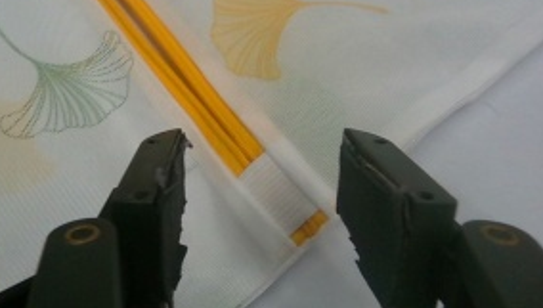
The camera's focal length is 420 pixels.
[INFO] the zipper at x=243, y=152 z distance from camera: 14.1 cm
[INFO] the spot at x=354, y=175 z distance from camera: 9.4 cm
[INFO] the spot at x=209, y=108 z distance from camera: 15.3 cm
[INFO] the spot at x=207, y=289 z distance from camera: 13.4 cm
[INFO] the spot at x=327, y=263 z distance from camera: 13.9 cm
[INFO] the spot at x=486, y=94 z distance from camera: 15.9 cm
